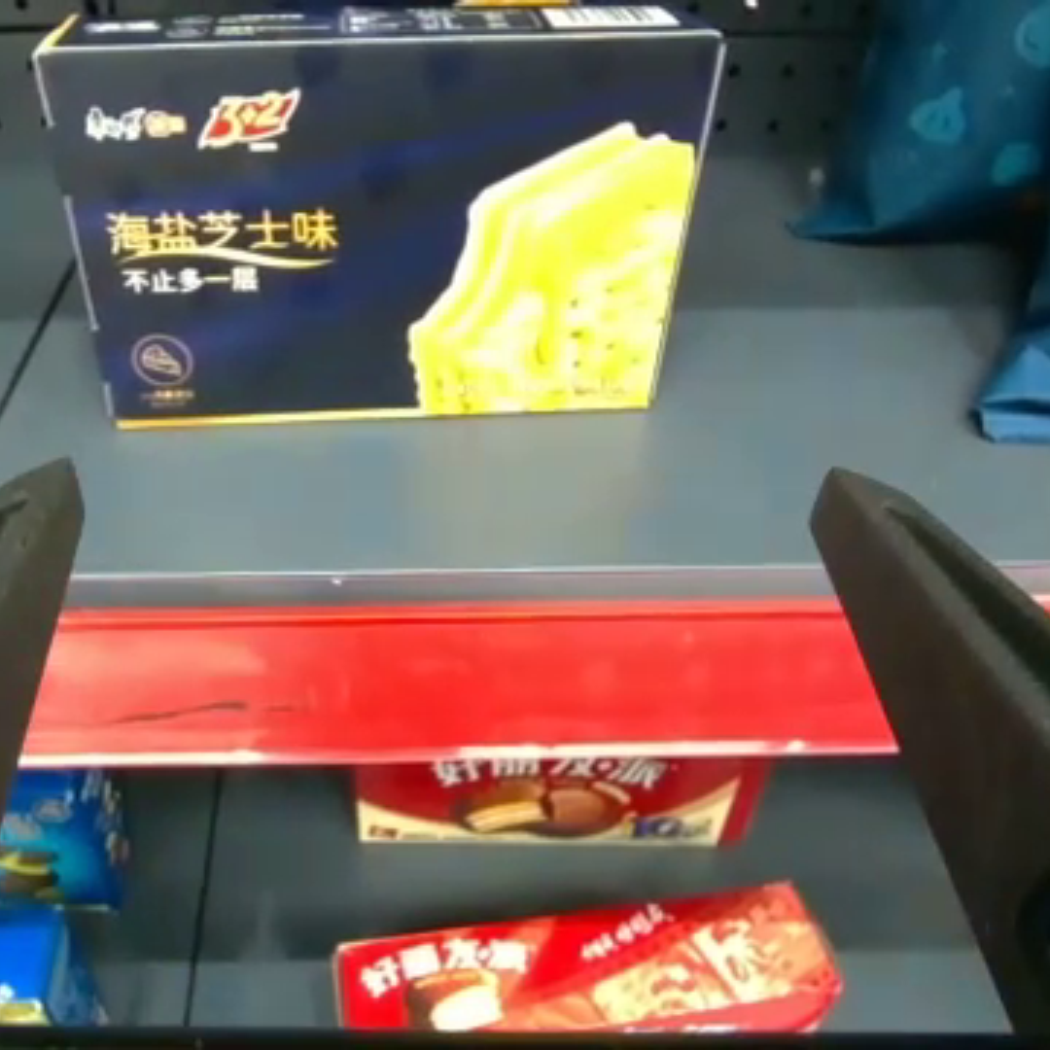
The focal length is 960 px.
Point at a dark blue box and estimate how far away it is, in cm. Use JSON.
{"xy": [383, 217], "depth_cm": 24.0}
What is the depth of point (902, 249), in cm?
35.9
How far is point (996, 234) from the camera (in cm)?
35.4
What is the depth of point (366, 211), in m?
0.239
